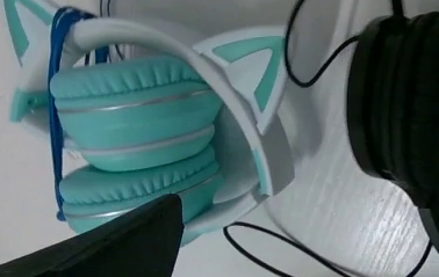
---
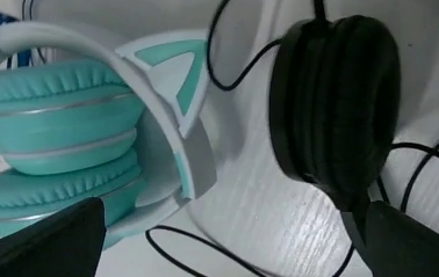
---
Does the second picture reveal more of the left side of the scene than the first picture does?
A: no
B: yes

A: no

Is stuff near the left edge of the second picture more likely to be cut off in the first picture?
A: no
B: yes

A: no

